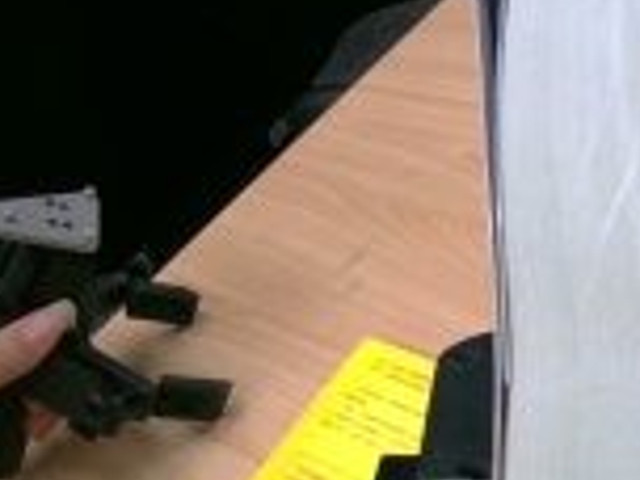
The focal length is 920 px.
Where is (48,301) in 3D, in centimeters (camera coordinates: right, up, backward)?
(-13.5, -3.3, -50.9)

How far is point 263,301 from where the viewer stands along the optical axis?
1.893 ft

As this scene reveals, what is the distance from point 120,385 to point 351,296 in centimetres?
13.4

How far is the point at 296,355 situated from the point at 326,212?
125mm

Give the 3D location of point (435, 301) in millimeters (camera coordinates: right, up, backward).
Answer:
(64, -33, -498)

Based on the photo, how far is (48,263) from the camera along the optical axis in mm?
505

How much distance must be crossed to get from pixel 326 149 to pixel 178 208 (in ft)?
3.886

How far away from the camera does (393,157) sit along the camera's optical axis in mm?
625

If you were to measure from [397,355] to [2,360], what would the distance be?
0.189 metres

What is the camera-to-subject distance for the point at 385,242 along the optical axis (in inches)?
22.09

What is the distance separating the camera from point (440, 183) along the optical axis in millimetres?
577

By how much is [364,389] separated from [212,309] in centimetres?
17.7

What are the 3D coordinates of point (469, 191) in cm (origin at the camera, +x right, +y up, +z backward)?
(9.1, 2.9, -55.5)

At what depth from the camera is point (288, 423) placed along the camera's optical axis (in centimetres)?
48.6

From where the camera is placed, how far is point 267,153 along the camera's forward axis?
192.3 centimetres

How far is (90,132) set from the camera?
1.645m

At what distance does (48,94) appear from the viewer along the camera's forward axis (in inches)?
62.15
